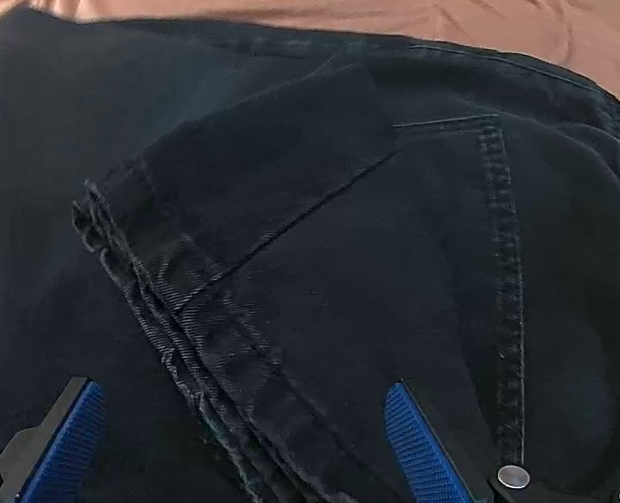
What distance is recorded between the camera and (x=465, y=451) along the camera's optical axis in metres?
0.084

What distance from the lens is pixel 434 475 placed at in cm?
8.5

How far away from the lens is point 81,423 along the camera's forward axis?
9.0 centimetres

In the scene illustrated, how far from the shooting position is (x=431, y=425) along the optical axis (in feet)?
0.309

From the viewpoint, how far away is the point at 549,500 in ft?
0.222

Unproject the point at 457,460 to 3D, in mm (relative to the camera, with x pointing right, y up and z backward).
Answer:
(30, -40, -82)

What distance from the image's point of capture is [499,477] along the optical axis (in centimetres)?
7.6

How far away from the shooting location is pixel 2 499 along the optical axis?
59mm

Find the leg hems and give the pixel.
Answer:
(219, 358)

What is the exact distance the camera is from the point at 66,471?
79mm
